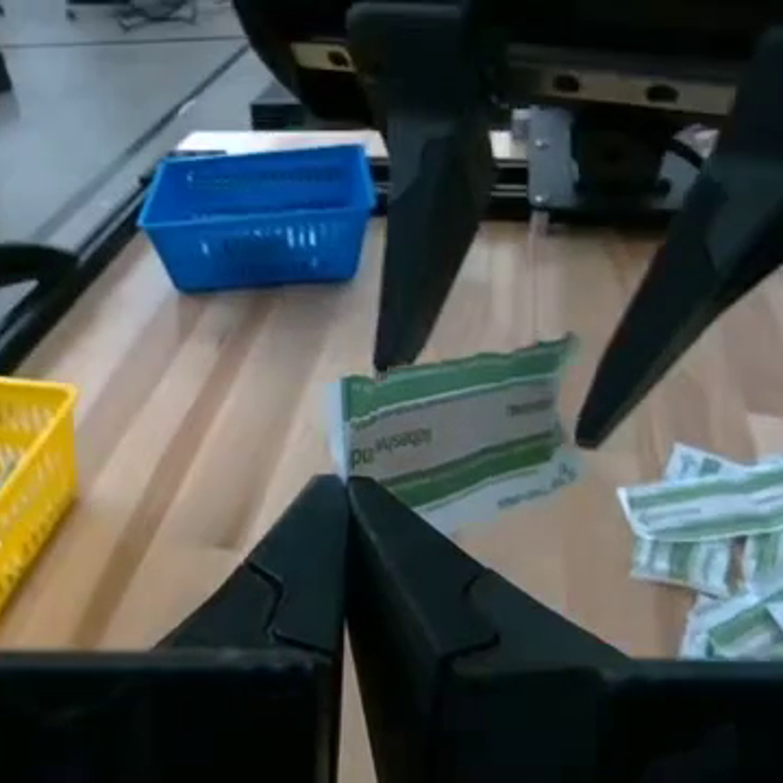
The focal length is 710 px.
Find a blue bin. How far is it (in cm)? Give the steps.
Position in the image: (251, 218)
Endpoints: (144, 228), (370, 211)
Apparent size = sqrt((370 - 144)^2 + (228 - 211)^2) = 227 px
Actual size ≈ 14.5 cm
Depth = focal length * actual size / apparent size = 710 * 14.5 / 227 = 45.4 cm
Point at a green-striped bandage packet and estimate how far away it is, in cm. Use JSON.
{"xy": [777, 496], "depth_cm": 30.2}
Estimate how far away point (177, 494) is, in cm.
34.6
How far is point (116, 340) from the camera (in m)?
0.459
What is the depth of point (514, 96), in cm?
16.3
